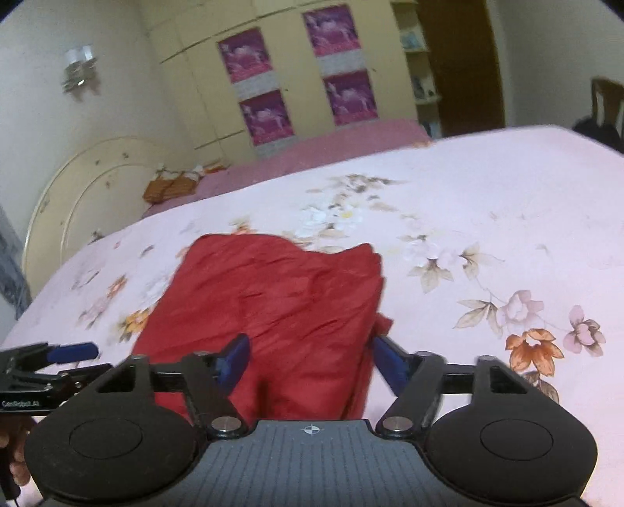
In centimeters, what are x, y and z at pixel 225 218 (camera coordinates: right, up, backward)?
(-18.5, 10.8, -57.0)

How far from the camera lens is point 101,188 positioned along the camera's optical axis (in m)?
1.310

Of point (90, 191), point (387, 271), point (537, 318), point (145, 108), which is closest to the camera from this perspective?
point (537, 318)

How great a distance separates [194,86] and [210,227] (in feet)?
7.409

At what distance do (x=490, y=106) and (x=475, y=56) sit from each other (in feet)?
1.893

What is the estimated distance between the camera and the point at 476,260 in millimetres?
301

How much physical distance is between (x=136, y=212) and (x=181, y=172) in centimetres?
46.3

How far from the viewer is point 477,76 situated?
2148 mm

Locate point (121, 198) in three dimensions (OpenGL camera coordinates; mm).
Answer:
(-1196, 455, -1479)

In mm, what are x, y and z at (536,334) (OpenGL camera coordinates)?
(203, -57, -210)

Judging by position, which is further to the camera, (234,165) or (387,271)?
(234,165)

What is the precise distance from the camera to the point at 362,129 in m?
1.802

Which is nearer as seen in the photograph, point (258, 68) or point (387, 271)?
point (387, 271)

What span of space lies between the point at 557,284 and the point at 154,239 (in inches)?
29.13

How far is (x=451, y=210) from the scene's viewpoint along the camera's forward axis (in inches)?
15.36

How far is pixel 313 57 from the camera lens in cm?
188.2

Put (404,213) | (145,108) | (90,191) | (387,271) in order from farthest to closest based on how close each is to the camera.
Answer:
(145,108) → (90,191) → (404,213) → (387,271)

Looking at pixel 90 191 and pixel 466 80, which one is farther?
pixel 466 80

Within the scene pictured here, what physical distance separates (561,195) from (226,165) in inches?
101.56

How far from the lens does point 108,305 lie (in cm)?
44.0

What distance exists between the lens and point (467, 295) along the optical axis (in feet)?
0.885

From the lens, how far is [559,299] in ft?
0.752

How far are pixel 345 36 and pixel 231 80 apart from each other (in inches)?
39.57
